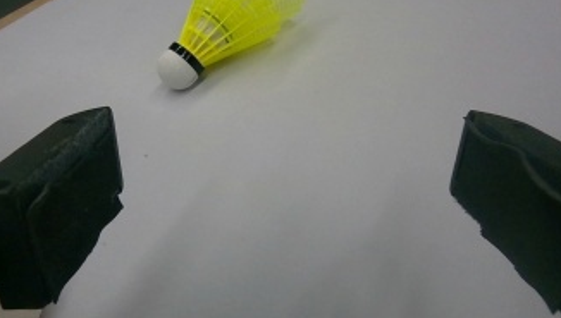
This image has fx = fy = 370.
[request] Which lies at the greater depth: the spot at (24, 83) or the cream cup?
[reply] No cream cup in view.
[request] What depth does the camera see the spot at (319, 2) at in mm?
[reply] 298
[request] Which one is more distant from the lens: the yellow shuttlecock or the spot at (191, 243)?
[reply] yellow shuttlecock
